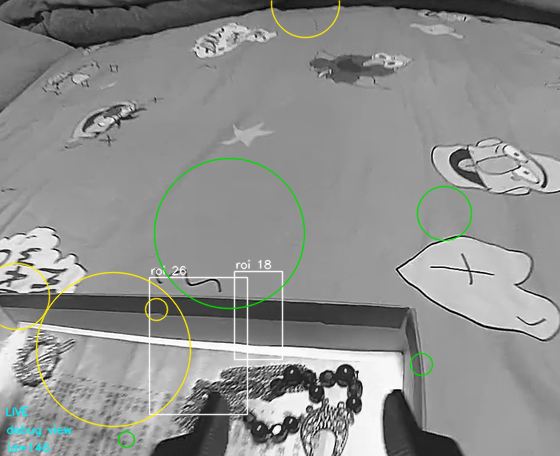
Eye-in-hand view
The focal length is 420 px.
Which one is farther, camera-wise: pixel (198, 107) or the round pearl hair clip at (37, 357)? pixel (198, 107)
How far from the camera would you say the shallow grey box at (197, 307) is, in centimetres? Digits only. 21.0
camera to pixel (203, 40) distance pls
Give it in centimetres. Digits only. 71.3
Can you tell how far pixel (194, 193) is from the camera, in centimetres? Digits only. 35.1
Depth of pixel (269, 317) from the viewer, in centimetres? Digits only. 20.2
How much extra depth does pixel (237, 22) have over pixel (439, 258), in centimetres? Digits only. 55.3
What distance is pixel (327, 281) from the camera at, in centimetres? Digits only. 24.7
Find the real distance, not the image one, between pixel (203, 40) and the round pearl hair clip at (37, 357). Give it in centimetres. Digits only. 63.9
